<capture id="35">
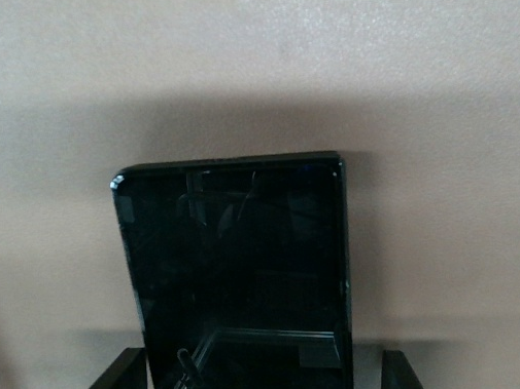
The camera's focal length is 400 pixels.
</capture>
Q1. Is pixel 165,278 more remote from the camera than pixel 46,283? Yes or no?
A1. No.

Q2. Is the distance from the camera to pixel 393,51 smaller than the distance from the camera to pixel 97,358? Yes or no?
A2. Yes.

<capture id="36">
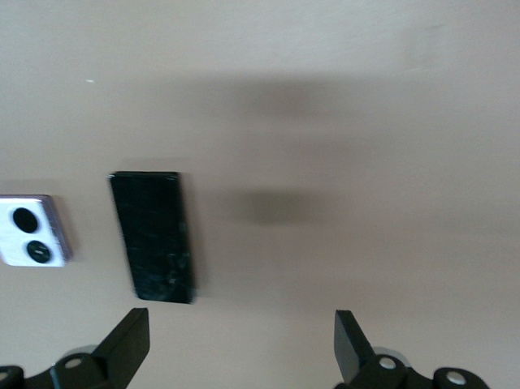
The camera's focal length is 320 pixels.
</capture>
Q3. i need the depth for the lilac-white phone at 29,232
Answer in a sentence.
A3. It's roughly 34.7 cm from the lens.

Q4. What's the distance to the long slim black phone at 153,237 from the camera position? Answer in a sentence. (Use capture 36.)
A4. It's roughly 33.6 cm from the lens.

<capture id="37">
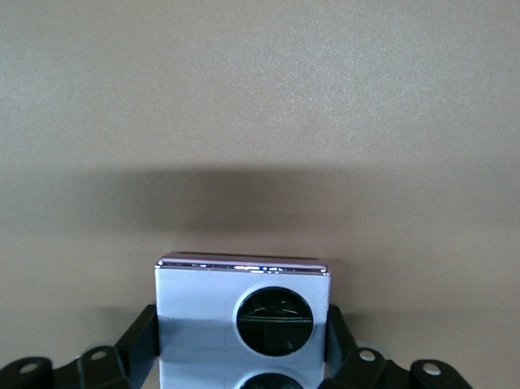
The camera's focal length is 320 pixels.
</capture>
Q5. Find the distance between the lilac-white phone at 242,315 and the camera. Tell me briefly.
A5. 12.6 cm, roughly.

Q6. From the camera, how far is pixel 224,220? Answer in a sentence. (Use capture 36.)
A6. I'd estimate 32.7 cm.

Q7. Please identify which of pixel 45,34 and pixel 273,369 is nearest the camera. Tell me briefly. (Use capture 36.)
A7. Pixel 45,34, I think.

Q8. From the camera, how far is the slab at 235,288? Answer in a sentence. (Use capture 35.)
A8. It's about 12.4 cm away.

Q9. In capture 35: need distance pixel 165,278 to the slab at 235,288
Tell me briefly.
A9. About 2.2 cm apart.

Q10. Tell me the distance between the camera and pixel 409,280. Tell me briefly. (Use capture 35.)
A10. 13.1 cm.

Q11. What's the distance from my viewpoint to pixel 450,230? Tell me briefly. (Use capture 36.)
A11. 30.5 cm or so.

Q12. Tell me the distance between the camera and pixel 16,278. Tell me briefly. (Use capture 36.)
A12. 39.8 cm.

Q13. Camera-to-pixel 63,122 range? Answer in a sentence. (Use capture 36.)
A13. It's 29.9 cm away.

